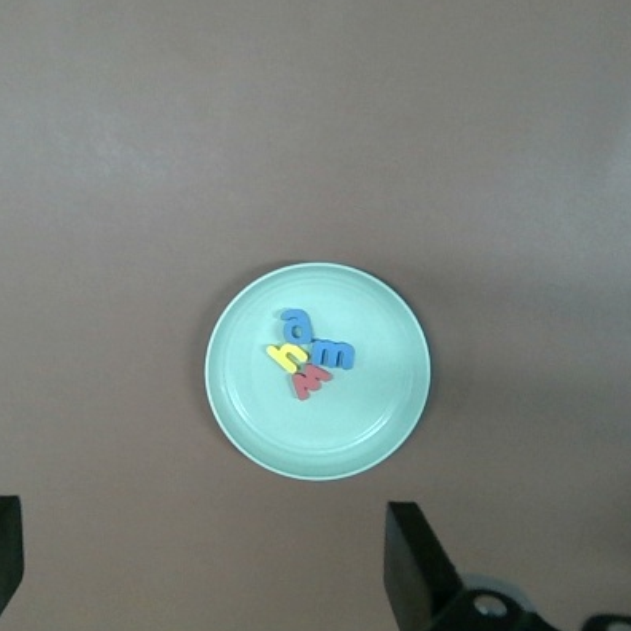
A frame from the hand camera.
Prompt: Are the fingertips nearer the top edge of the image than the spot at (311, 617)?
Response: yes

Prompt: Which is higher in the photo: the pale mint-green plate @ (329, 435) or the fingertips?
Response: the pale mint-green plate @ (329, 435)

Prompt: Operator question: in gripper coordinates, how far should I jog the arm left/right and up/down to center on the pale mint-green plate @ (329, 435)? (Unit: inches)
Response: right by 3.5 and down by 4.1

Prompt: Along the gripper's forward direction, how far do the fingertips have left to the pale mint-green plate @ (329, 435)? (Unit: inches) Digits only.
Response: 16.1

